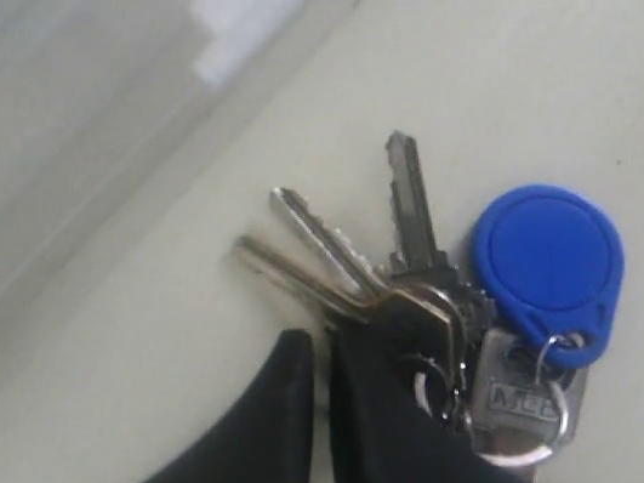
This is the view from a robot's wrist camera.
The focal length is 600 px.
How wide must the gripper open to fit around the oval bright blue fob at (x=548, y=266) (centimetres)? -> 2.9 cm.
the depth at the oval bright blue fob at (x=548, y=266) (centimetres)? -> 12.0 cm.
